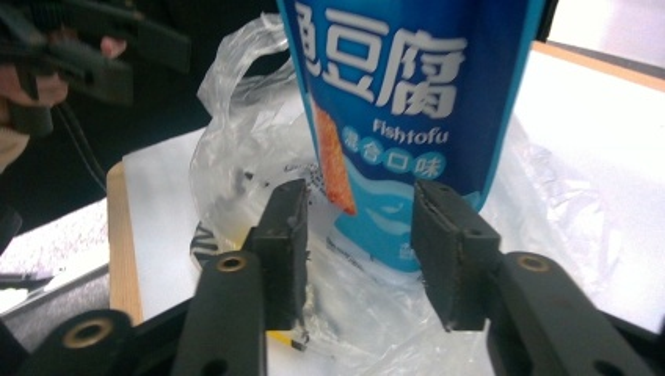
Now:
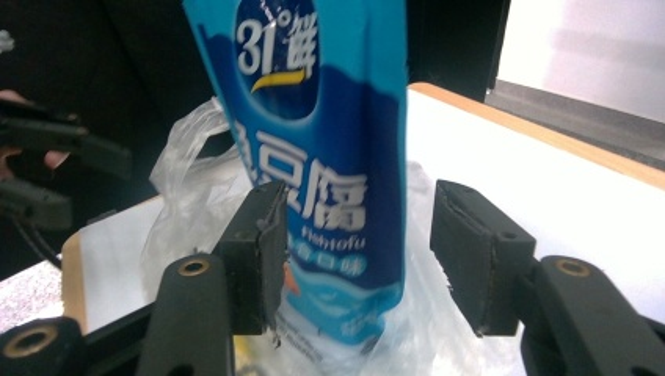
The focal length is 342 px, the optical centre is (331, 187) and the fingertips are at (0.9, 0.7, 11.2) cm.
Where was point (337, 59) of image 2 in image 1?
out of view
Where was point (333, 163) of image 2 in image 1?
[427, 24]
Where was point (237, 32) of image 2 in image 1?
out of view
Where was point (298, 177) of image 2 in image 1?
[374, 59]
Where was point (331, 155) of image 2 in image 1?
[425, 15]
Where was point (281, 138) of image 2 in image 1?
[356, 13]
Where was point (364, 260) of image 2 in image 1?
[443, 161]
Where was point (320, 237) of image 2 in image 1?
[395, 130]
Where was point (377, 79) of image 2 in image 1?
out of view
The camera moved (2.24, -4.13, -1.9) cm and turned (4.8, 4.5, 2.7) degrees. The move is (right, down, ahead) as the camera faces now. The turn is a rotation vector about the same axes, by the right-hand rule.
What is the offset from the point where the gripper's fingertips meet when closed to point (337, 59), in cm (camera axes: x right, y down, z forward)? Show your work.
Match in image 1: out of view, so can't triangulate
Estimated depth ≈ 13.3 cm
Right of the camera = (x − centre x) × depth ÷ focal length = (337 − 331) × 13.3 ÷ 342 = 0.2 cm
Down from the camera = (y − centre y) × depth ÷ focal length = (59 − 187) × 13.3 ÷ 342 = -5.0 cm
Offset = (right, down, depth) − fingertips = (0.2, -5.0, 13.3) − (0.9, 0.7, 11.2) = (-0.7, -5.7, 2.1) cm
Would the fingertips close on that exact spot? no
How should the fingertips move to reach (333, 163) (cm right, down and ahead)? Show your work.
Match in image 1: (427, 24)
Lens distortion: small
With the camera's turn undone = (427, 24) rotated by (-4.8, -4.5, -2.7) degrees = (389, 57)
Shift in y = 57 − 163 = -106 px
Pixels from centre = 57 − 187 = -130 px
Depth = (focal length × move down − pixels from centre × move ahead) ÷ shift = (342 × (-4.13) − (-130) × (-1.9)) ÷ (-106) = (-1412.46 − 247) ÷ (-106) = -1659.46 ÷ (-106) = 15.7 cm
Right of the camera = (x − centre x) × depth ÷ focal length = (333 − 331) × 15.7 ÷ 342 = 0.1 cm
Down from the camera = (y − centre y) × depth ÷ focal length = (163 − 187) × 15.7 ÷ 342 = -1.1 cm
Offset = (right, down, depth) − fingertips = (0.1, -1.1, 15.7) − (0.9, 0.7, 11.2) = (-0.8, -1.8, 4.5) cm
Would the fingertips close on that exact spot? no
